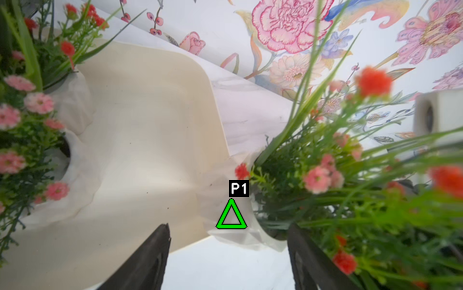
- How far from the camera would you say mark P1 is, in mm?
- I'd say 134 millimeters.
